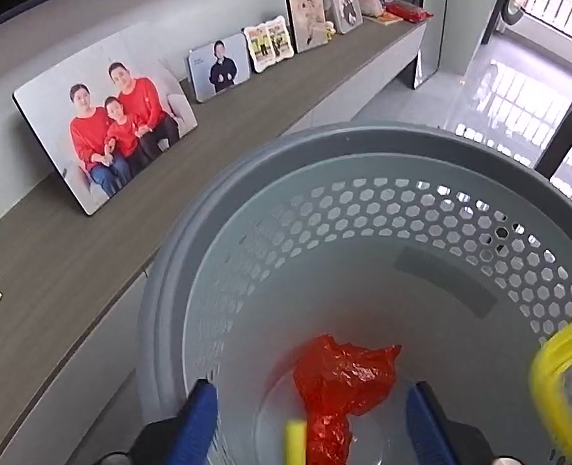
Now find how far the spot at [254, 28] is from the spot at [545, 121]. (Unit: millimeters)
1880
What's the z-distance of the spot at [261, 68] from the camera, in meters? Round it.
0.94
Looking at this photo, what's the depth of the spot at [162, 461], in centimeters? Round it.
7
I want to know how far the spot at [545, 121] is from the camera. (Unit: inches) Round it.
75
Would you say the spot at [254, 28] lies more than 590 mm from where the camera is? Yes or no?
Yes
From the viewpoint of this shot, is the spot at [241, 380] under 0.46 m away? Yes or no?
Yes
